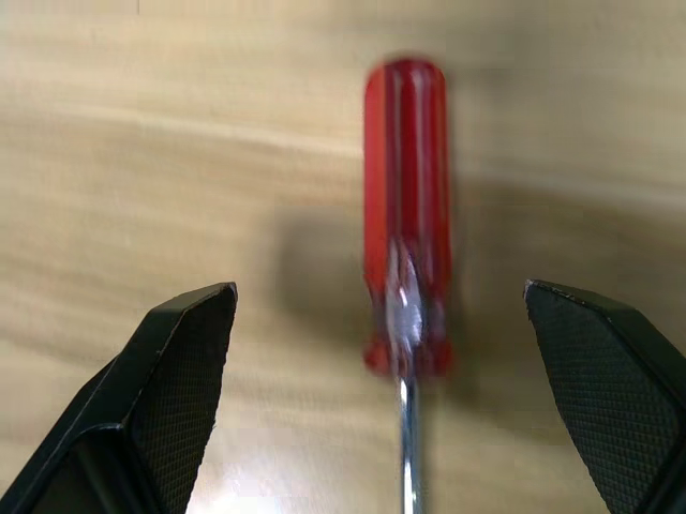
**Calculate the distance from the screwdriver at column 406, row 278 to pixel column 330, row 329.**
1.0 inches.

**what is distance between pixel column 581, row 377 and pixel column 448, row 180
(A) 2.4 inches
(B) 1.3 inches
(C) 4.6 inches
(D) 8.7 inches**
(A)

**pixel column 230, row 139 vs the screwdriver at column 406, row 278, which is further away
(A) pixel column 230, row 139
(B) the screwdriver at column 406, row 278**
(A)

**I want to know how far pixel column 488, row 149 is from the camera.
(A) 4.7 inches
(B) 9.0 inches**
(A)

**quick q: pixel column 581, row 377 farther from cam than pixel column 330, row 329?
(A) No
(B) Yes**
(A)

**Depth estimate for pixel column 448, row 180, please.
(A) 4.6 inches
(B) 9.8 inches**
(A)

